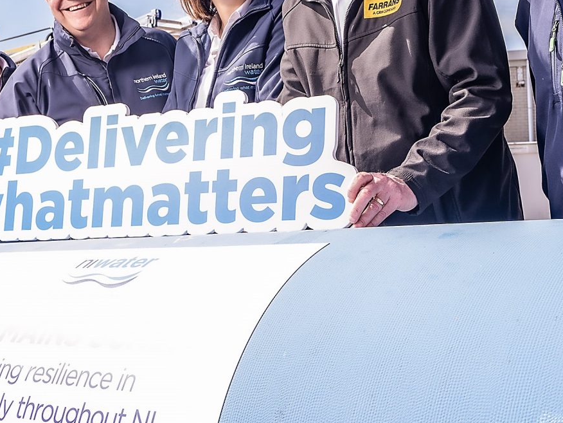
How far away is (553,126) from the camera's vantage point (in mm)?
2342

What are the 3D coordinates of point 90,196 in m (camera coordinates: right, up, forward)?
(-0.47, 0.04, 2.34)

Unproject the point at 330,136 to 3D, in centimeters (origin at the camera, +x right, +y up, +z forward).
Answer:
(10, 16, 203)

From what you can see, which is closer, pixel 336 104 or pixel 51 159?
pixel 336 104

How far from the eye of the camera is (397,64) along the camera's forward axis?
2338mm

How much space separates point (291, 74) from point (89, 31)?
97cm

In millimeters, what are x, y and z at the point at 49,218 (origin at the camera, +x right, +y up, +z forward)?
(-587, -18, 2405)

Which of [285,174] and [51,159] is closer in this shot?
[285,174]

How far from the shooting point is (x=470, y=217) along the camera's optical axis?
7.93 feet

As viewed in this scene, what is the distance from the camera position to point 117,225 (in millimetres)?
2264

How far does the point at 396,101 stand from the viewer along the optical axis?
2.35m

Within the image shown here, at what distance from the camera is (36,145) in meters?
2.51

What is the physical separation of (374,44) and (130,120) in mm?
626

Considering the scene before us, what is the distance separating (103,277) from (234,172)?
1.44 ft

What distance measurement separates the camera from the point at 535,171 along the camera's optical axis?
791 centimetres

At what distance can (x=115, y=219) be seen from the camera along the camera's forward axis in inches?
89.5

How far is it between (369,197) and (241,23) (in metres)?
1.03

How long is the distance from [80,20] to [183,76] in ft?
1.27

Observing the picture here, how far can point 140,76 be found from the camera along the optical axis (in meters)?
3.18

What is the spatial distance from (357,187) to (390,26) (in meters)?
0.56
